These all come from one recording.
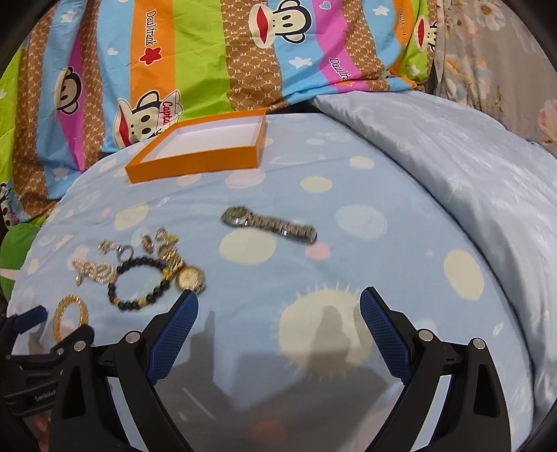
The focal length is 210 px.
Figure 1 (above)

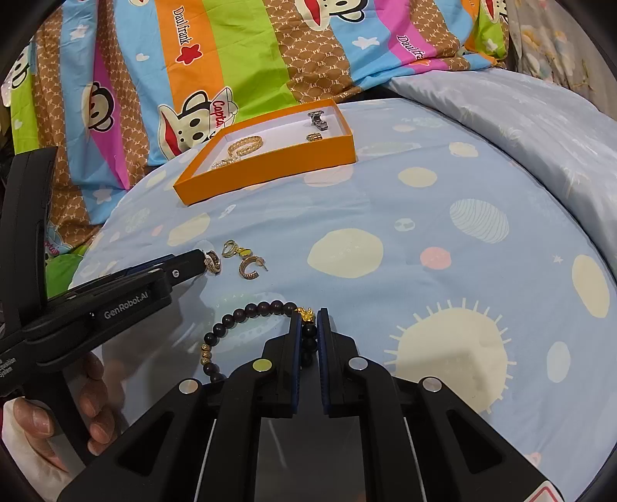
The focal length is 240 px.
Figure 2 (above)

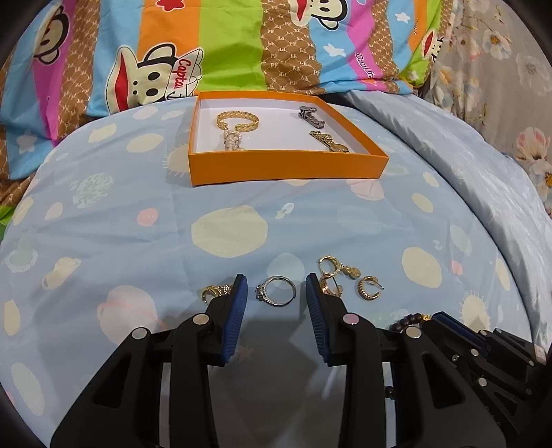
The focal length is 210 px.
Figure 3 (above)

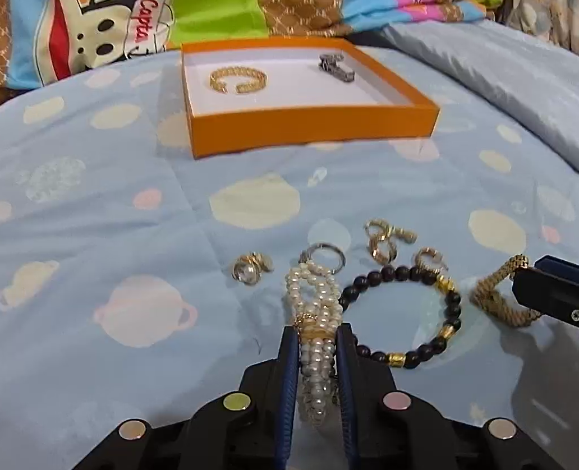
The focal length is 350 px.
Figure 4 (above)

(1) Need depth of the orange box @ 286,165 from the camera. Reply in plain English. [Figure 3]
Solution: From the look of it, the orange box @ 286,165 is 18.3 centimetres from the camera.
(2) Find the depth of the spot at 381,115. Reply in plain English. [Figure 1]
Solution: The spot at 381,115 sits 33.9 centimetres from the camera.
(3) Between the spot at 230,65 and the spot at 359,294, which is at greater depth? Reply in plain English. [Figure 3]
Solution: From the camera's viewpoint, the farther of the spot at 230,65 and the spot at 359,294 is the spot at 230,65.
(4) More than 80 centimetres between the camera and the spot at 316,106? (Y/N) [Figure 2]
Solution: N
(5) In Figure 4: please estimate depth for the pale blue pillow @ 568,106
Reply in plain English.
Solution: The pale blue pillow @ 568,106 appears at a camera distance of 37.5 centimetres.
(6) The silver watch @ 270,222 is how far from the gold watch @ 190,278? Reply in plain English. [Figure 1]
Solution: Measured in 3D, the distance from the gold watch @ 190,278 to the silver watch @ 270,222 is 8.3 centimetres.
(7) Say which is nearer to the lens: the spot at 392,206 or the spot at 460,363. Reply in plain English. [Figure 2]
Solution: Of the spot at 460,363 and the spot at 392,206, the one nearer the lens is the spot at 460,363.
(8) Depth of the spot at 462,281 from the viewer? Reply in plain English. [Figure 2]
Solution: The distance from the camera to the spot at 462,281 is 11.8 centimetres.
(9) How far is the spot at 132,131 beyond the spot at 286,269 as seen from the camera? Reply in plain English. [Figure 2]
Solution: The spot at 132,131 is farther from the camera than the spot at 286,269 by 30.9 centimetres.
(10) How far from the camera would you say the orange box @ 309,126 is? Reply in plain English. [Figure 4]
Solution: The camera is separated from the orange box @ 309,126 by 24.2 centimetres.
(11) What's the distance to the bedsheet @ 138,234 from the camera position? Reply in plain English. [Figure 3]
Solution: The distance from the camera to the bedsheet @ 138,234 comes out to 13.4 centimetres.
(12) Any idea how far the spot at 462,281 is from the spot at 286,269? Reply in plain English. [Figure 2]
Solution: The Euclidean distance from the spot at 462,281 to the spot at 286,269 measures 11.1 centimetres.
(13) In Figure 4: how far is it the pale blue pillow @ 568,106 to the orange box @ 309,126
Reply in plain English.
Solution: The distance from the pale blue pillow @ 568,106 to the orange box @ 309,126 is 45.0 centimetres.
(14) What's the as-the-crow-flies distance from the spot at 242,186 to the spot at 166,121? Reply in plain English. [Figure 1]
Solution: The straight-line distance between the spot at 242,186 and the spot at 166,121 is 43.1 centimetres.
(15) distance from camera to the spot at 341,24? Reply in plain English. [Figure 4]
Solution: Measured from the camera, the spot at 341,24 is 49.1 centimetres away.
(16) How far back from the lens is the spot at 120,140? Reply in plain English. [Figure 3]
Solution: The depth of the spot at 120,140 is 21.2 centimetres.
